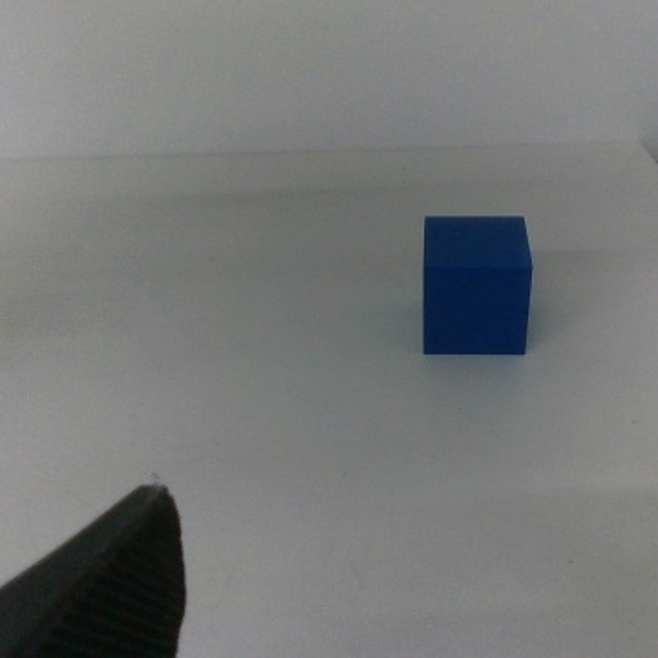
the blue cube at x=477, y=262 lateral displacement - 0.032 metres to the right
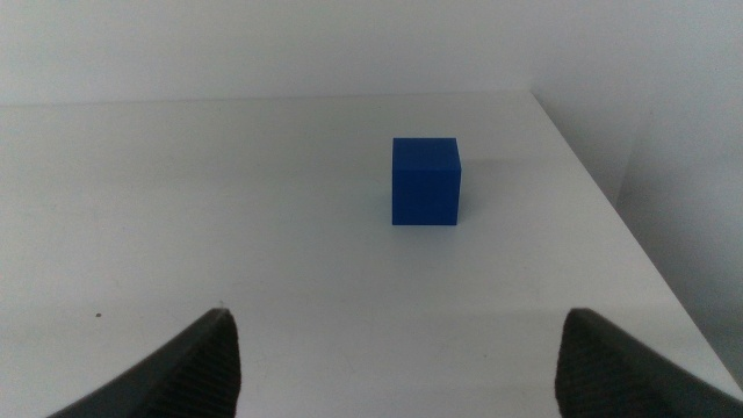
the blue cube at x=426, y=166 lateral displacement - 0.032 metres to the right
